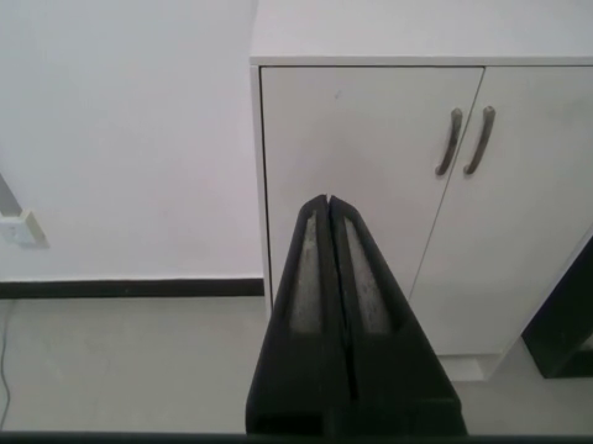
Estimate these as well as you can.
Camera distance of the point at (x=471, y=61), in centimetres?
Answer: About 41.1 cm.
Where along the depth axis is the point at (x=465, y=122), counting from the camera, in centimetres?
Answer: I'd say 46.4 cm.
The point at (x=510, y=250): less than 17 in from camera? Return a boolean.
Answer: false
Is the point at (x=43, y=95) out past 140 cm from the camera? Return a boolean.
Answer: false
